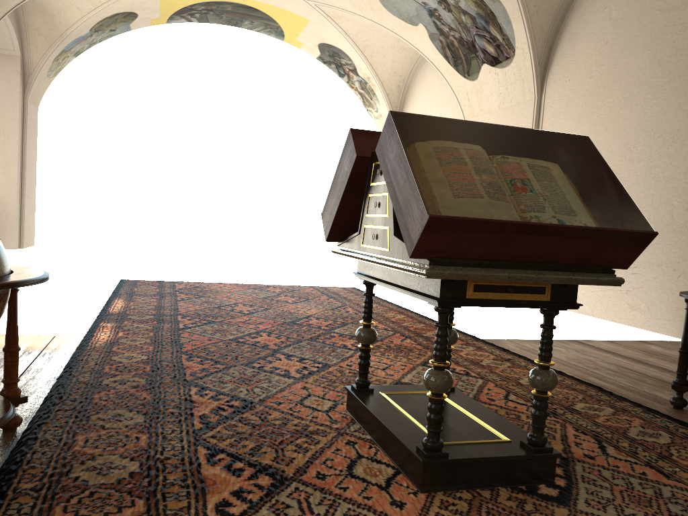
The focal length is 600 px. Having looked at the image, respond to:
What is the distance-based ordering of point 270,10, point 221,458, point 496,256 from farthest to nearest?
point 270,10, point 221,458, point 496,256

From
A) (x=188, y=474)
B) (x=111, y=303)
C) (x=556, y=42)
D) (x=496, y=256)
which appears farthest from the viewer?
(x=556, y=42)

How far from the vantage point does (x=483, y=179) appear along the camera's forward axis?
9.52 feet

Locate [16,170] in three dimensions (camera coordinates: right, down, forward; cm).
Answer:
(-896, -271, 1630)

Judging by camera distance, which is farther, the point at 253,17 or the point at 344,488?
the point at 253,17

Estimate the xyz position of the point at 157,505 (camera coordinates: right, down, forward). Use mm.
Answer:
(-854, 1079, 2728)

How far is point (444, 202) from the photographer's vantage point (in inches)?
106

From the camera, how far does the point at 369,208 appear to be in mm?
3653

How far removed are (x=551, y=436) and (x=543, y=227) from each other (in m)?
1.90

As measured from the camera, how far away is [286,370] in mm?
5307

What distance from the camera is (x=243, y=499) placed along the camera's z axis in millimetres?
2837

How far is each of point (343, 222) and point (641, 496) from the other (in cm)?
240

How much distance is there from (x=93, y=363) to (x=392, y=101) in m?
15.9

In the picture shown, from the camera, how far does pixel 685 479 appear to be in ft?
11.3

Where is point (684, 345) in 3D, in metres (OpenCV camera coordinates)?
(2.84, 0.63, 4.98)

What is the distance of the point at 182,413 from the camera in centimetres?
399

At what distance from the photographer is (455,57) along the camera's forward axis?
14340 millimetres

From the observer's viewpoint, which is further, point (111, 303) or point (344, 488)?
point (111, 303)

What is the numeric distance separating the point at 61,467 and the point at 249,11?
1733 centimetres

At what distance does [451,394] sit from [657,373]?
3.31 m

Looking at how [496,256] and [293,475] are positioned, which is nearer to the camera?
[496,256]

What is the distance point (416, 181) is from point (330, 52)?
17.7 m

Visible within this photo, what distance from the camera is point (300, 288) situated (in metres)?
11.6
